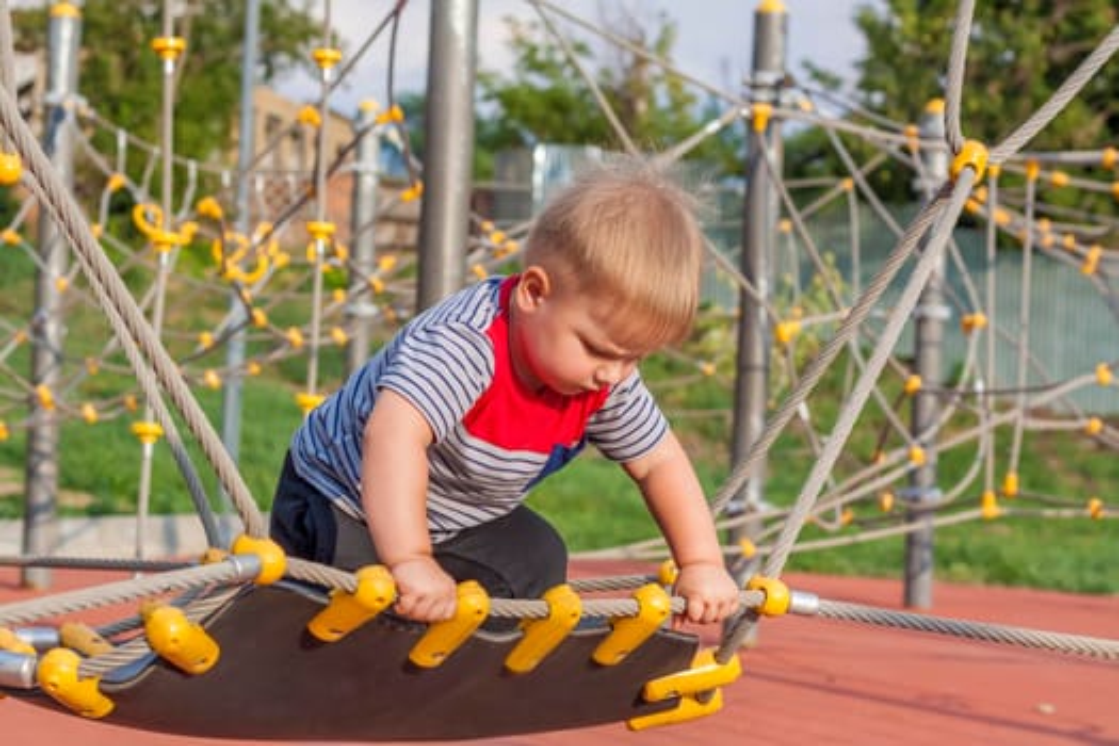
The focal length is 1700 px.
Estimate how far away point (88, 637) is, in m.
1.729
